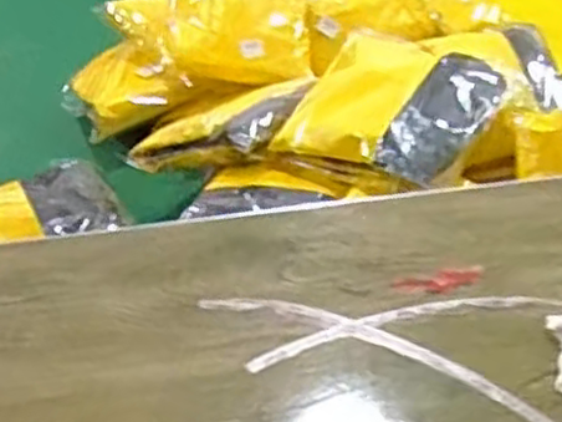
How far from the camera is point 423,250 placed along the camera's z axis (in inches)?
26.77

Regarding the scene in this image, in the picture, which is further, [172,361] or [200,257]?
[200,257]

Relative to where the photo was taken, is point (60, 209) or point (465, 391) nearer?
point (465, 391)

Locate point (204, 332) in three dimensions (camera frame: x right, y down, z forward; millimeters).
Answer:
(-56, 89, 645)

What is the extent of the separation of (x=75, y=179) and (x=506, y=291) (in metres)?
0.971

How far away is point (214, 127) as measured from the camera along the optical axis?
4.295 feet

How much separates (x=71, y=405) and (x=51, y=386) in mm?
26

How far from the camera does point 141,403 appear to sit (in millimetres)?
597

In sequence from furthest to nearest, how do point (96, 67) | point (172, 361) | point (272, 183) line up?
1. point (96, 67)
2. point (272, 183)
3. point (172, 361)

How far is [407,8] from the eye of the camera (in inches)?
64.77

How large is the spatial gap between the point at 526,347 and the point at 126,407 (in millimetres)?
274

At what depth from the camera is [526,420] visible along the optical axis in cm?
55.2

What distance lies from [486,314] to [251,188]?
681mm

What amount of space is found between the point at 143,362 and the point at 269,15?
107.3cm

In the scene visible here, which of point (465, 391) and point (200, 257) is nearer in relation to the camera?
point (465, 391)

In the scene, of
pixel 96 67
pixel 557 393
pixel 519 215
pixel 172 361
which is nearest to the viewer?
pixel 557 393

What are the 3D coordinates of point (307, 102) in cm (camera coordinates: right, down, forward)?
(3.8, -15.3, 125.9)

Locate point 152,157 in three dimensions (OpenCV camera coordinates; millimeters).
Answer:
(-203, -84, 1395)

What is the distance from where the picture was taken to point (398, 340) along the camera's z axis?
0.615 metres

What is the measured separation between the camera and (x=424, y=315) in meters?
0.633

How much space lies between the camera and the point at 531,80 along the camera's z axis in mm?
1246

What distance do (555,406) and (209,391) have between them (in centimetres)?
22.6

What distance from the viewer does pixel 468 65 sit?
1.178 metres
